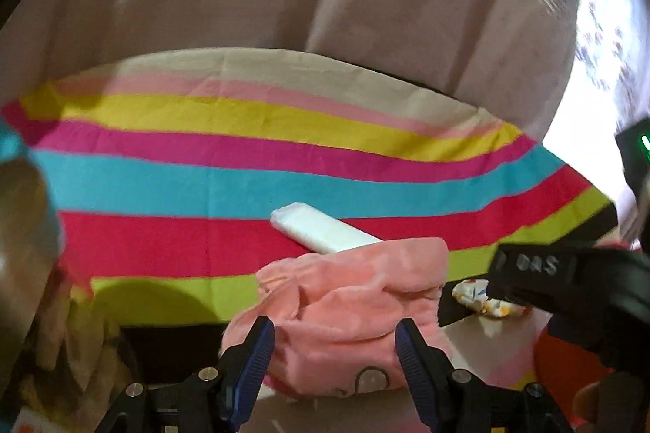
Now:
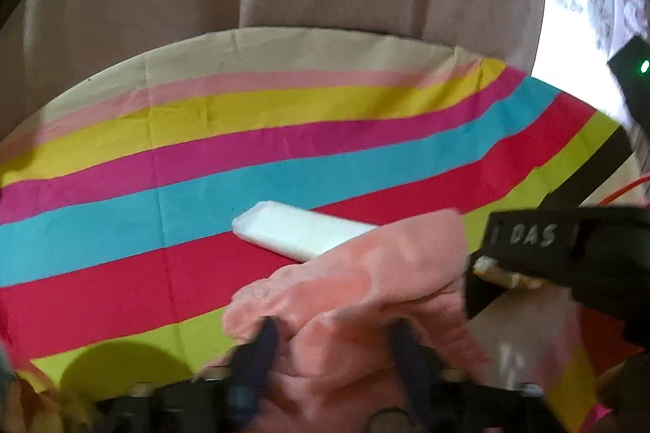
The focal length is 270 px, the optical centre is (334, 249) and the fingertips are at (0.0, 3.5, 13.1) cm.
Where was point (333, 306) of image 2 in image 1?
[345, 285]
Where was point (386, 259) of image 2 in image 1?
[389, 262]
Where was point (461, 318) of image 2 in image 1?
[435, 319]
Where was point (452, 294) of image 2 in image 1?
[430, 300]
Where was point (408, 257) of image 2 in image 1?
[405, 264]
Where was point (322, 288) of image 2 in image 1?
[338, 272]
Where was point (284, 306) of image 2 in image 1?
[307, 279]
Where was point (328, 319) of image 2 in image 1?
[340, 293]
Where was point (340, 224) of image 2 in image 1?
[357, 233]
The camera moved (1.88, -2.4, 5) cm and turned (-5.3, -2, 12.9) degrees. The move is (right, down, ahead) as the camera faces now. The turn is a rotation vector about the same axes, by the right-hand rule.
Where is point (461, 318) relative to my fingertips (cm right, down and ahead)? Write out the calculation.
Match in image 1: (435, 319)
Lens distortion: large, but it mostly cancels out here
Corrected for the turn = (435, 319) rotated by (5.3, 2, -12.9) degrees = (455, 269)
Parallax in y = 269 - 318 = -49 px
Pixels from centre = 269 - 249 = 20 px
Depth = (focal length * move down - pixels from centre * move ahead) / parallax = (270 * (-2.4) - 20 * 5) / (-49) = (-648 - 100) / (-49) = -748 / (-49) = 15.3 cm
Right of the camera ~ 8.1 cm
Down from the camera ~ 4.3 cm
From the fingertips = (right, down, depth) - fingertips = (8.1, 4.3, 15.3) - (0.0, 3.5, 13.1) = (8.1, 0.8, 2.2) cm
Between the fingers? no
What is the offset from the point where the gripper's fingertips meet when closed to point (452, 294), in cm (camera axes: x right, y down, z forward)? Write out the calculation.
Match in image 1: (430, 300)
Lens distortion: small
Corrected for the turn = (430, 300) rotated by (5.3, 2, -12.9) degrees = (446, 251)
Parallax in y = 251 - 294 = -43 px
Pixels from centre = 251 - 249 = 2 px
Depth = (focal length * move down - pixels from centre * move ahead) / parallax = (270 * (-2.4) - 2 * 5) / (-43) = (-648 - 10) / (-43) = -658 / (-43) = 15.3 cm
Right of the camera ~ 7.3 cm
Down from the camera ~ 2.8 cm
From the fingertips = (right, down, depth) - fingertips = (7.3, 2.8, 15.3) - (0.0, 3.5, 13.1) = (7.3, -0.7, 2.2) cm
Between the fingers? no
